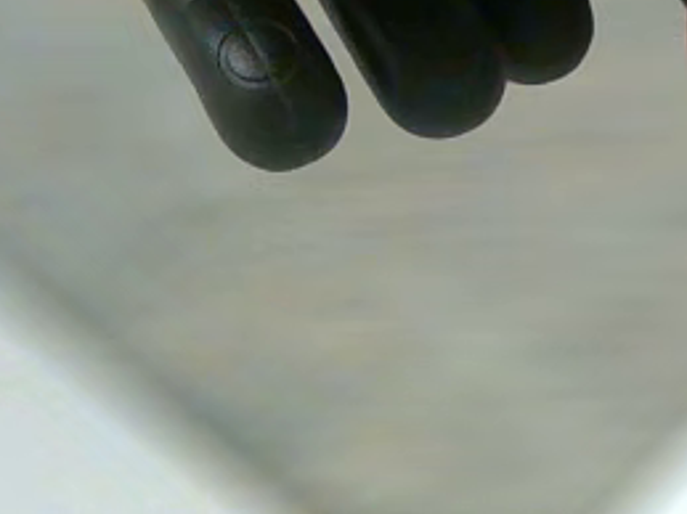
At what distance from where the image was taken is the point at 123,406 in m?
0.60

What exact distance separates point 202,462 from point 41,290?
13.2 centimetres

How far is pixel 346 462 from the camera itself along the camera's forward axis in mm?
614

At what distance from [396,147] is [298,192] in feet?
0.20

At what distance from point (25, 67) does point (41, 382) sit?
16.7 centimetres

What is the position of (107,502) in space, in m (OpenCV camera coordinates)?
(-0.108, 0.114, 0.540)

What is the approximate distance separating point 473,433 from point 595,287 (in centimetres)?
10.8

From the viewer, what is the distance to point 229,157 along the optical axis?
583 mm

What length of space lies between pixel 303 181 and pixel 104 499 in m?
0.18

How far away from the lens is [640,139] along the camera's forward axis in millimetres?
533

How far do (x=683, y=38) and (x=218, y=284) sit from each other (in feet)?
0.94

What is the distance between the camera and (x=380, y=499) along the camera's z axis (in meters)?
0.61

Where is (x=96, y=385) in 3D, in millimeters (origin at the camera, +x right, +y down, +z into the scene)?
(-127, 66, 600)

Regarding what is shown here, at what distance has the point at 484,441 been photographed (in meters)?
0.59

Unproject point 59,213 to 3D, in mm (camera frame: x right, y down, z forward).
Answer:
(-152, -26, 611)

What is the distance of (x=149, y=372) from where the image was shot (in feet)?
2.05

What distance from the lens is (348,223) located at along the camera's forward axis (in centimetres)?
57.8

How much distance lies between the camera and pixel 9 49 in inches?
23.34
